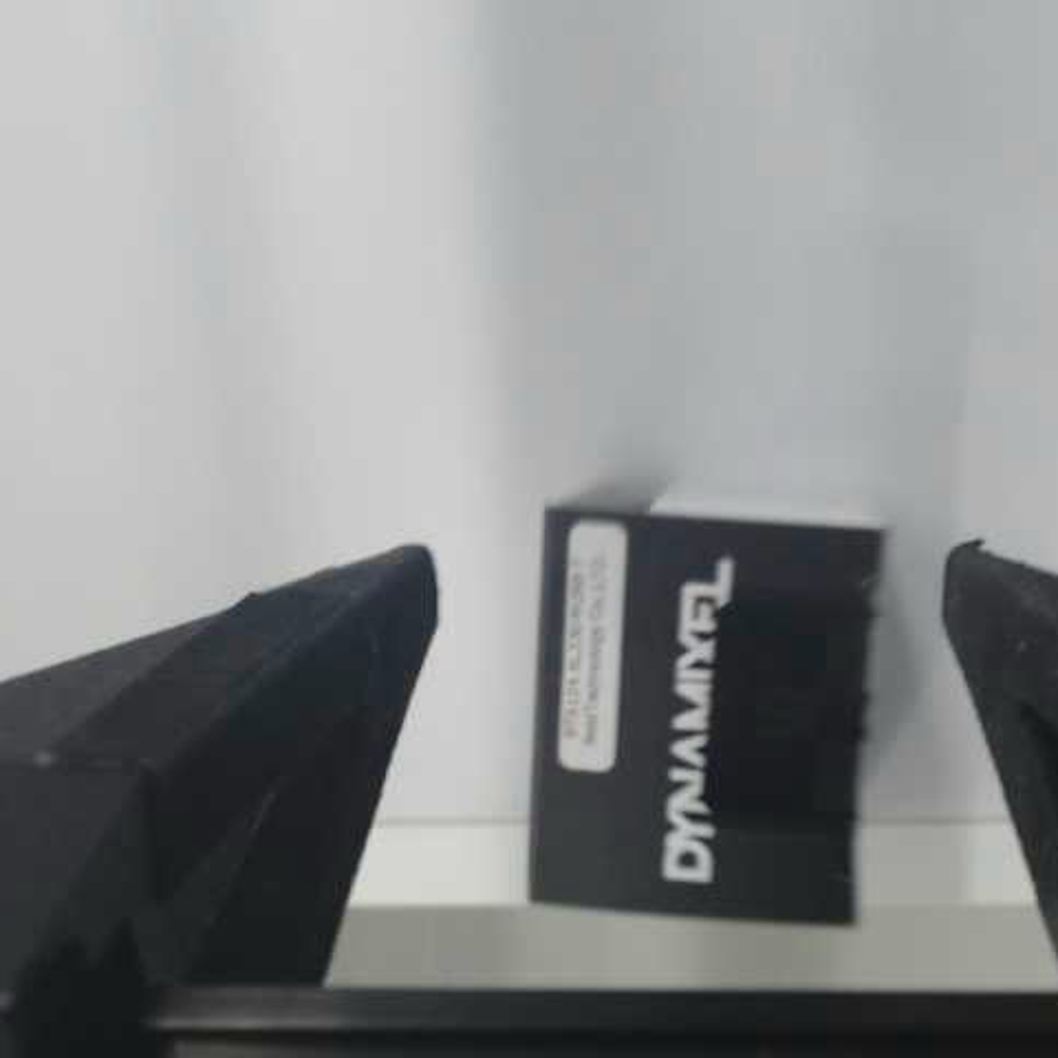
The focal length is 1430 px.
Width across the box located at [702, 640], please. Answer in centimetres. The box located at [702, 640]: about 4.5 cm.
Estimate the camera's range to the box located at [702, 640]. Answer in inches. It's about 7.9 in away.
